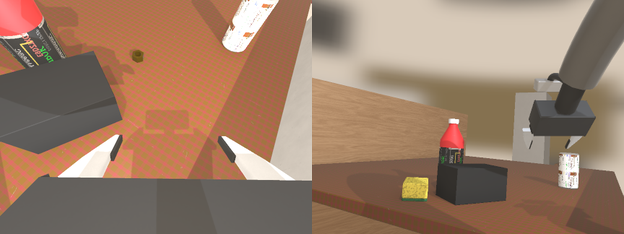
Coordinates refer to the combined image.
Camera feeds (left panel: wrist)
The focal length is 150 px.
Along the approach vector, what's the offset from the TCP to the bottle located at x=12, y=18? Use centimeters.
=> 10.3 centimeters
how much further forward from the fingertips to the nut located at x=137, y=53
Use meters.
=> 0.278 meters
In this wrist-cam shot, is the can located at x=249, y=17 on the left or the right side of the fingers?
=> right
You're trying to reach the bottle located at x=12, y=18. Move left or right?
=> left
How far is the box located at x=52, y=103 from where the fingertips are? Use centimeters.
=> 17.3 centimeters
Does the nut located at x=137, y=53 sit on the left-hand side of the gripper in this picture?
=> yes
